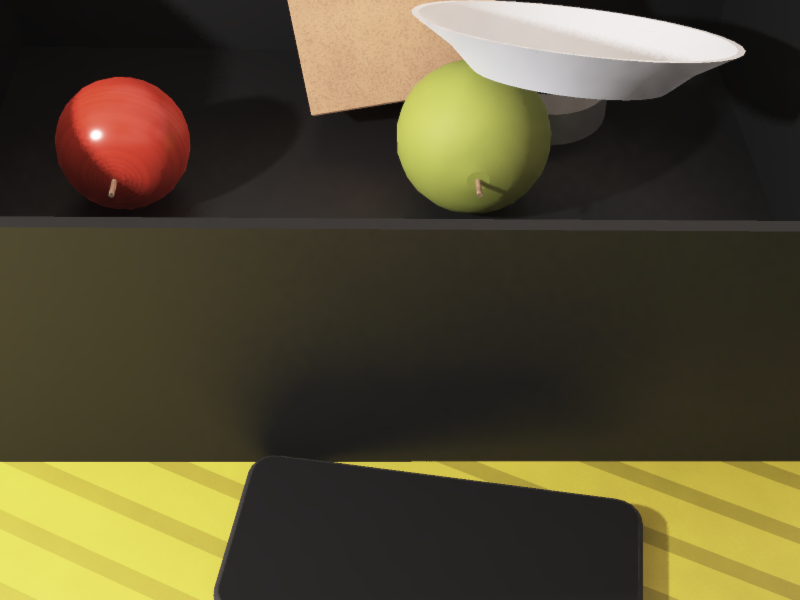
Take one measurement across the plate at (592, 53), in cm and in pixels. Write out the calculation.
Physical span ~ 10.9 cm
Endpoints: (439, 35), (709, 68)
Span in pixels = sqrt((709 - 439)**2 + (68 - 35)**2) = 272 px
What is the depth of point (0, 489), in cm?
47.5
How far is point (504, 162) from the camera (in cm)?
55.3
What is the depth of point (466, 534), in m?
0.455
